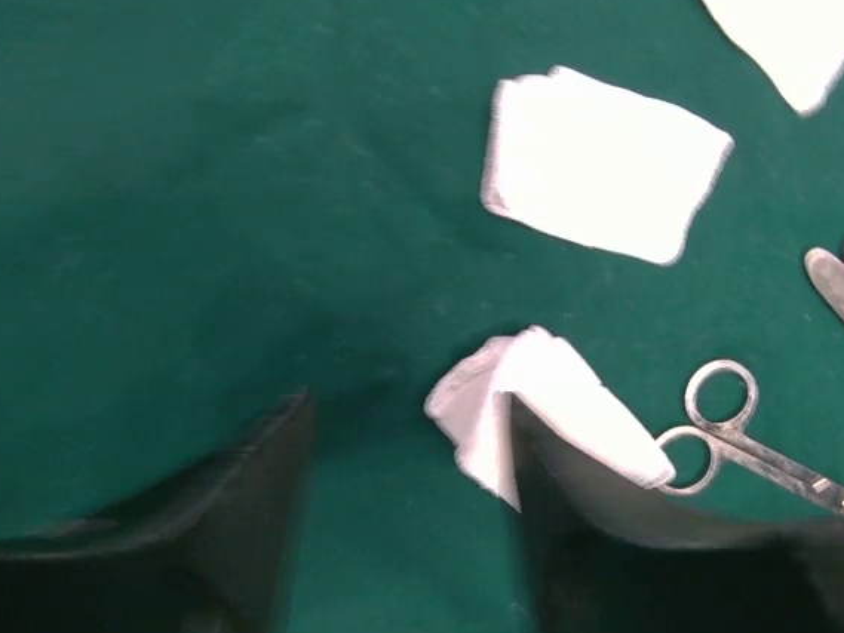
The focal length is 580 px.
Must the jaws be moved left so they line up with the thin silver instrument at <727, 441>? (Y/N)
N
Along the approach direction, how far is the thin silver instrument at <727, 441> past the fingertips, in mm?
about 22 mm
